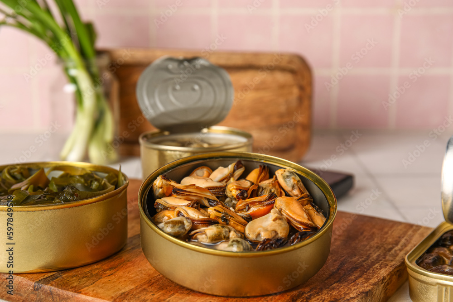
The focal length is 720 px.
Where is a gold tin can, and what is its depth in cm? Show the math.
Pixel: (233, 263)
Opposite edges: (141, 236), (330, 242)
Size in the image = sqrt((330 - 141)^2 + (242 - 236)^2) = 189 px
Actual size: about 9.0 cm
Distance from the camera = focal length * actual size / size in the image = 720 * 9.0 / 189 = 34.3 cm
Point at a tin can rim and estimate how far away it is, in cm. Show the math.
Pixel: (250, 157)
Opposite edges: (137, 199), (336, 202)
Size in the image = sqrt((336 - 137)^2 + (202 - 199)^2) = 199 px
Actual size: about 10.5 cm
Distance from the camera = focal length * actual size / size in the image = 720 * 10.5 / 199 = 38.0 cm
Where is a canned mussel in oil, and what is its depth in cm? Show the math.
Pixel: (230, 230)
Opposite edges: (141, 219), (331, 227)
Size in the image = sqrt((331 - 141)^2 + (227 - 219)^2) = 190 px
Actual size: about 9.3 cm
Distance from the camera = focal length * actual size / size in the image = 720 * 9.3 / 190 = 35.2 cm
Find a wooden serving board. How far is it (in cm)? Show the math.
Pixel: (253, 103)
Opposite edges: (120, 86), (310, 106)
Size in the image = sqrt((310 - 120)^2 + (106 - 86)^2) = 191 px
Actual size: about 17.1 cm
Distance from the camera = focal length * actual size / size in the image = 720 * 17.1 / 191 = 64.5 cm
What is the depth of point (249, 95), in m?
0.65
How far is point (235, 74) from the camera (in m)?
0.65
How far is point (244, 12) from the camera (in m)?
0.74
